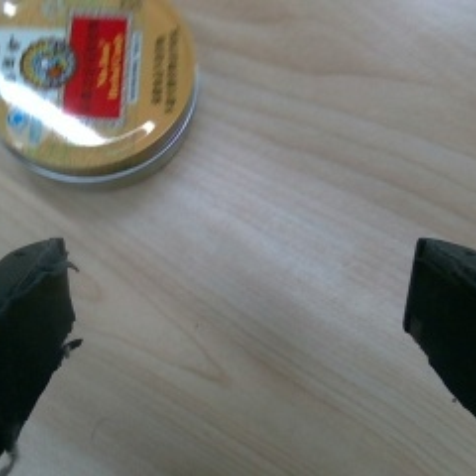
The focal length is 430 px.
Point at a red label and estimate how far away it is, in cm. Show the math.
Location: (98, 32)
Endpoints: (76, 66), (123, 69)
Apparent size = √((123 − 76)² + (69 − 66)²) = 47 px
True size ≈ 1.5 cm
Depth = focal length × true size ÷ apparent size = 430 × 1.5 ÷ 47 = 13.7 cm
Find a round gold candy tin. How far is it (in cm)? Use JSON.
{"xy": [86, 76], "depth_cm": 13.2}
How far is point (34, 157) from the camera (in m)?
0.127
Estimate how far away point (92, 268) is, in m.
0.144
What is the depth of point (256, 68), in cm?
16.1
